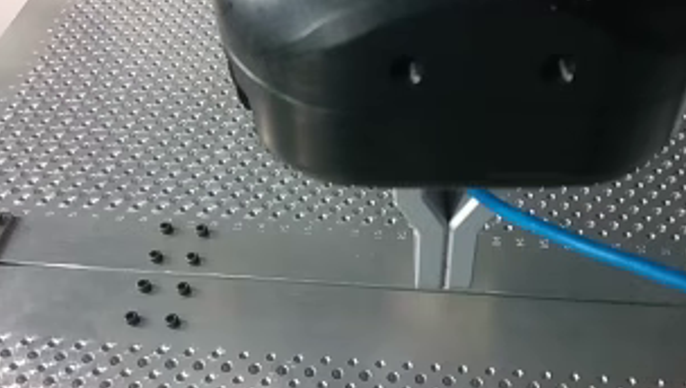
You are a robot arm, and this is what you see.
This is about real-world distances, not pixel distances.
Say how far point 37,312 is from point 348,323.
23.5 centimeters
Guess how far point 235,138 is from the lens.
66.6 centimeters
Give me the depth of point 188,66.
74.6 centimeters
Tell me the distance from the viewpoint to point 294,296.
53.5 centimeters
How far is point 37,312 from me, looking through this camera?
53.4 centimeters
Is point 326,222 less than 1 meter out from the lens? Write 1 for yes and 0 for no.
1
